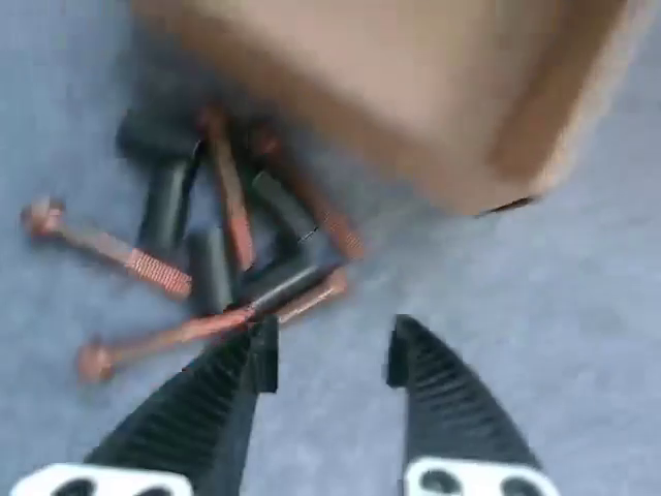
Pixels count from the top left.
Prompt: What distance is the spot at pixel (592,195) from the camera at in cm? Leave out the unit.
Response: 21.6

Prompt: checking depth order, the spot at pixel (453,189) or the spot at pixel (568,21) nearer the camera?
Response: spot at pixel (453,189)

Prompt: From where this photo was taken, how far away is the spot at pixel (106,404) in cm? Leave out the unit.
Response: 20.3

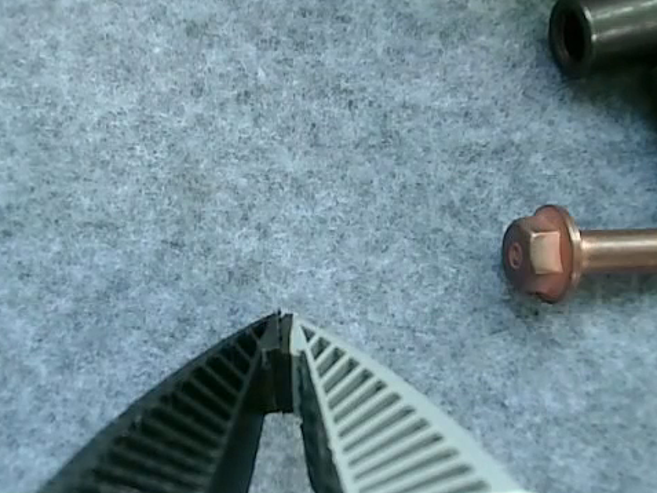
Prompt: What distance is the spot at pixel (244,10) from the camera at in cm? Leave out the unit.
Response: 13.7

Prompt: From where this photo was taken, how far away is the spot at pixel (656,61) in cm? Leave out the unit.
Response: 13.5

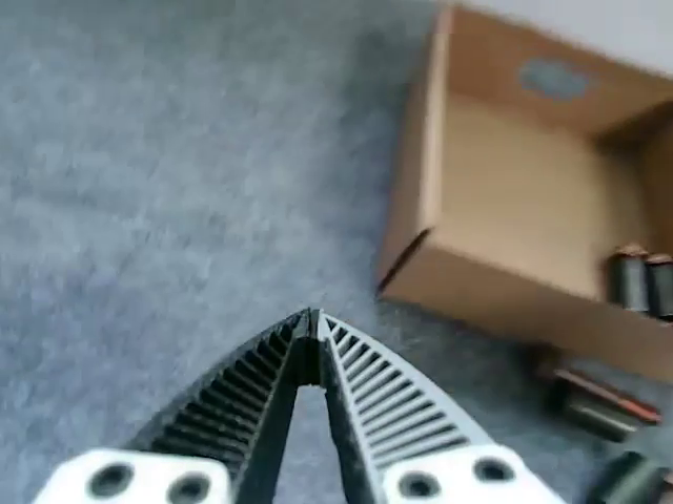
Prompt: What distance is the spot at pixel (110,370) from the camera at in cm? Leave out the unit.
Response: 19.2

Prompt: From where this photo was taken, how far away is the spot at pixel (403,97) in cm? Leave out the unit.
Response: 31.6

